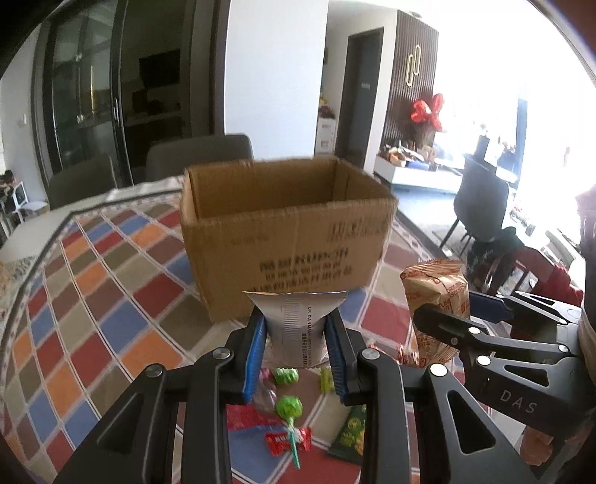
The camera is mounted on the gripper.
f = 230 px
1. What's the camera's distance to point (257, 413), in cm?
Depth: 17.9 cm.
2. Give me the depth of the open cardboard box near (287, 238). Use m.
Roughly 0.212 m.
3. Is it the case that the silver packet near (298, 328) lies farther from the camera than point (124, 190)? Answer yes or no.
no
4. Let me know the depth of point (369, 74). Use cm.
The camera is 234.3 cm from point (369, 74).
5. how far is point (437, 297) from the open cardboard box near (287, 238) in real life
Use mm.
Just about 138 mm.
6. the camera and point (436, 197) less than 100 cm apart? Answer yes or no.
no
